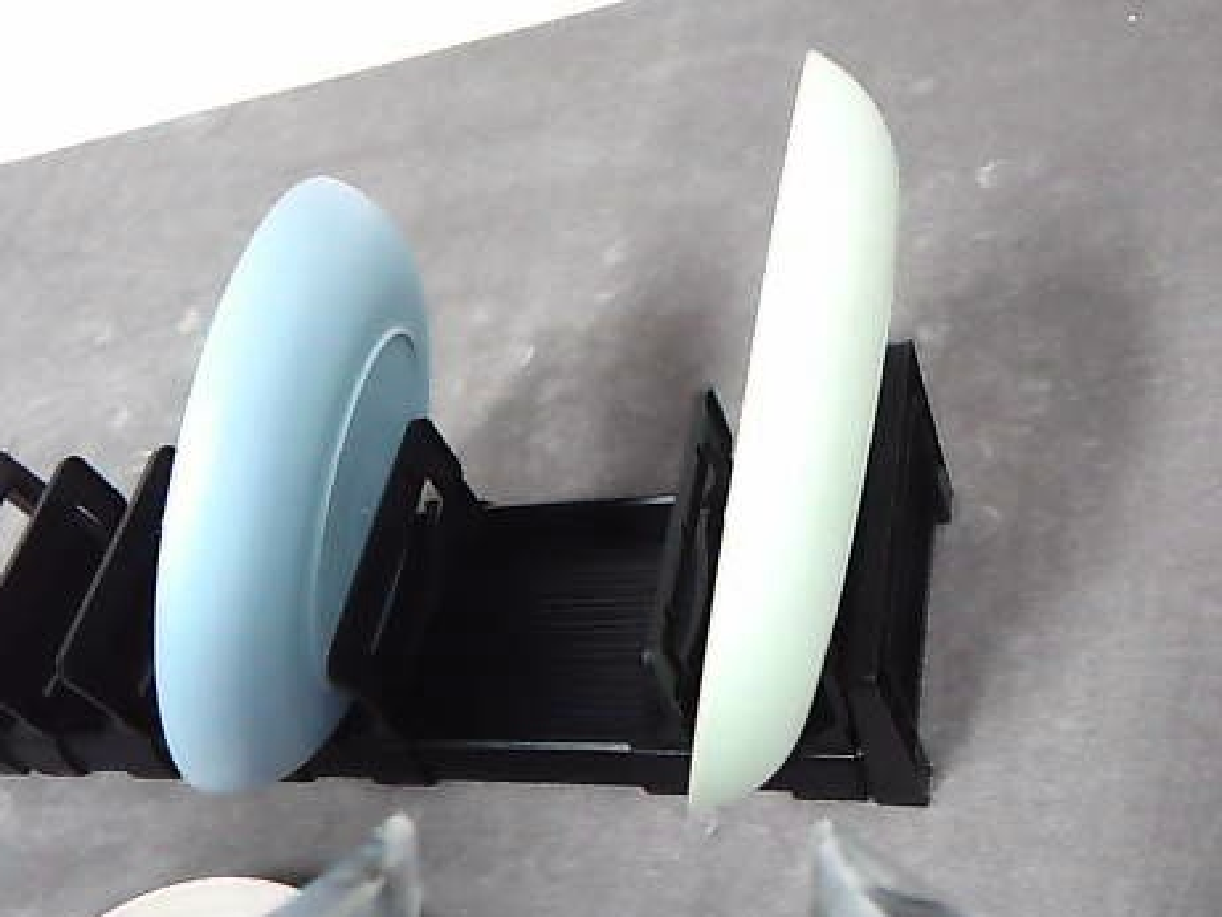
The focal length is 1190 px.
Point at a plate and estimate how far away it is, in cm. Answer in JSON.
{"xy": [308, 393], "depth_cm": 31.3}
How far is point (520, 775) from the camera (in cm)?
41.9
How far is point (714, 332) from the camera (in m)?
0.504
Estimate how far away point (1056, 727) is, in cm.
35.9
